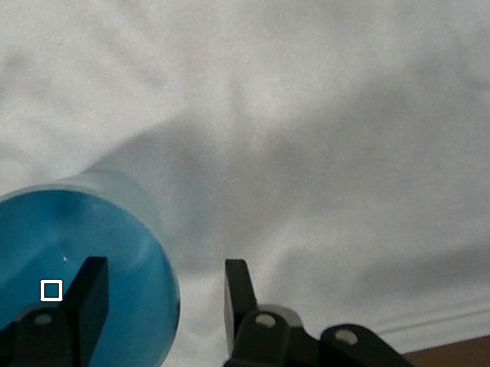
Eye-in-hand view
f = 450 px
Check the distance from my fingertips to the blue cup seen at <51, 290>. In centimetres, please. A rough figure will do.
6
